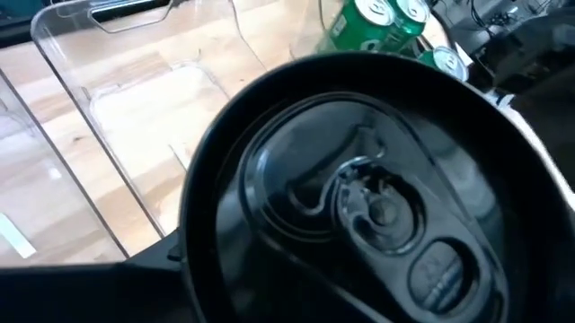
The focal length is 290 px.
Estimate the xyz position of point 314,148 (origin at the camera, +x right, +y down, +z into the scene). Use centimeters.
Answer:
(1.0, -0.4, 8.9)

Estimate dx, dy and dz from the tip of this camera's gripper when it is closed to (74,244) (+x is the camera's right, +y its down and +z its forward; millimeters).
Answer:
(-201, 57, 158)

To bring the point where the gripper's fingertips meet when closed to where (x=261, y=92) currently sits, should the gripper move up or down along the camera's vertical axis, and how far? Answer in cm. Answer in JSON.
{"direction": "up", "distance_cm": 4.1}

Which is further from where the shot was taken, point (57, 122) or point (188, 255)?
point (57, 122)

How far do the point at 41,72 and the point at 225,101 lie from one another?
196 mm

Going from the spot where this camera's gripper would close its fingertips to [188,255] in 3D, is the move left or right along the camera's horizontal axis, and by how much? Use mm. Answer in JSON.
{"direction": "left", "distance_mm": 31}

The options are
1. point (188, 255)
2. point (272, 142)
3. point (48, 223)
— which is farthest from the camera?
point (48, 223)

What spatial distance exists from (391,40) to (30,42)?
411mm

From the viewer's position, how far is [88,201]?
0.929 ft

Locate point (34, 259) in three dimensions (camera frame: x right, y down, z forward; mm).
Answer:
(-215, 85, 253)

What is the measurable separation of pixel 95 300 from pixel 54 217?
0.982ft

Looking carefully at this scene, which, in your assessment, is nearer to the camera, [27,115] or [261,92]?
[261,92]

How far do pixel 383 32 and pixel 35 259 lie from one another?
16.55 inches

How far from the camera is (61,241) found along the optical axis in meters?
0.264

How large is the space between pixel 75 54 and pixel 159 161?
0.519 ft

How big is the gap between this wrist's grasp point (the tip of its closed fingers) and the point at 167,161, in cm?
25.8

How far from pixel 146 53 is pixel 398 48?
31.8 cm

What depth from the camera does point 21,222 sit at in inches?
10.18

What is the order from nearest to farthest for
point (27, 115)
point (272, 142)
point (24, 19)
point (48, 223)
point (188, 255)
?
point (188, 255), point (272, 142), point (48, 223), point (27, 115), point (24, 19)

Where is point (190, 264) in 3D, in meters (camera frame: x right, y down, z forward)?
(-0.019, 0.022, 0.062)

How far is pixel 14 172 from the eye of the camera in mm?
270

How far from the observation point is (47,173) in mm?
279

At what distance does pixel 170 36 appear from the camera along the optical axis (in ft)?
1.268

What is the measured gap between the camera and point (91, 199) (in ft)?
0.934

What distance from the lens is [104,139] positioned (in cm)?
30.9

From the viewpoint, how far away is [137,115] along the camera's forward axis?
0.332 metres

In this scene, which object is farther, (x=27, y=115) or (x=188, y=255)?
(x=27, y=115)
